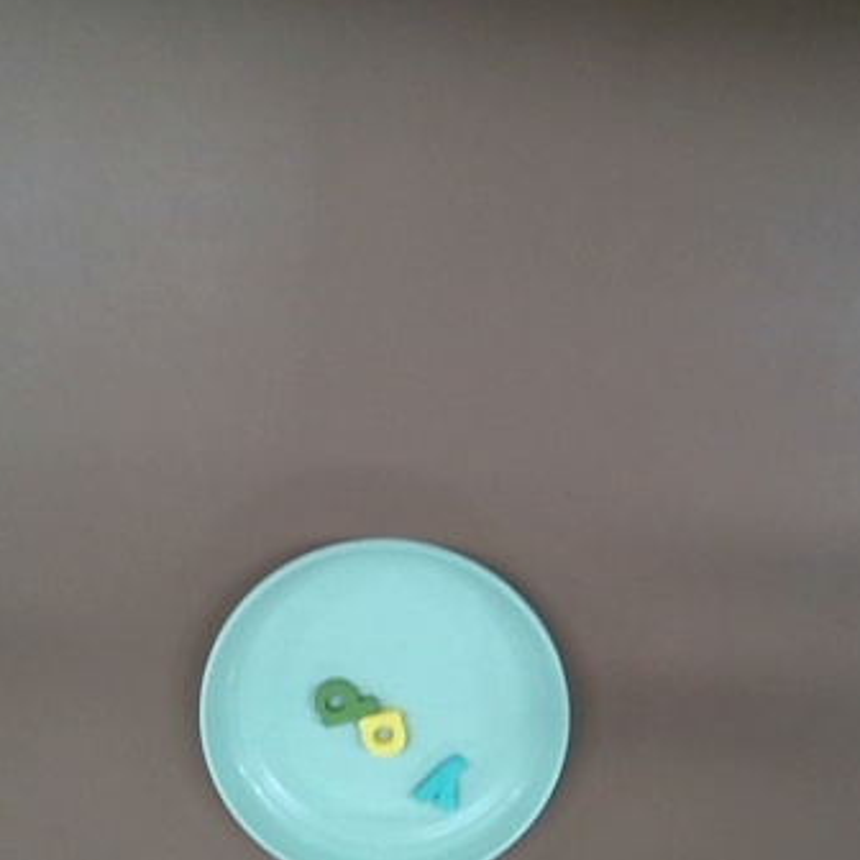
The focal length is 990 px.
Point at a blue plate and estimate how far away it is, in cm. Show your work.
Location: (400, 620)
Endpoints: (200, 715), (566, 715)
Apparent size = 566 - 200 = 366 px
Real size: about 19.8 cm
Depth = focal length * real size / apparent size = 990 * 19.8 / 366 = 53.6 cm
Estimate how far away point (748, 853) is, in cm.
57.5
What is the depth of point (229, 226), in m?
0.51
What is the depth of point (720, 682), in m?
0.56
